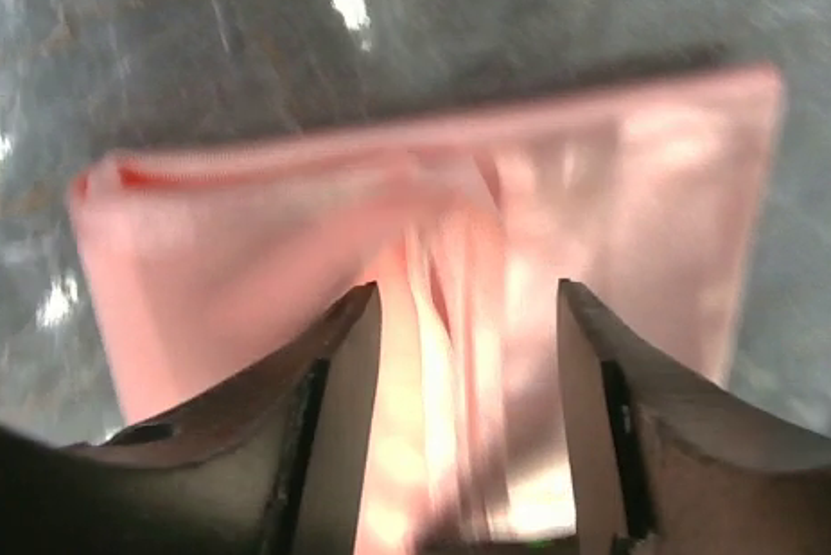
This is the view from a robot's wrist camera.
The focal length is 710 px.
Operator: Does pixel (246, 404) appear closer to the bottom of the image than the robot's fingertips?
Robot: Yes
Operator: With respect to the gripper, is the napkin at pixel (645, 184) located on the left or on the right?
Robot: Right
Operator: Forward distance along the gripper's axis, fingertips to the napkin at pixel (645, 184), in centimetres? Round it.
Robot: About 4 centimeters
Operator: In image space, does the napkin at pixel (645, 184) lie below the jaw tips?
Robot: No
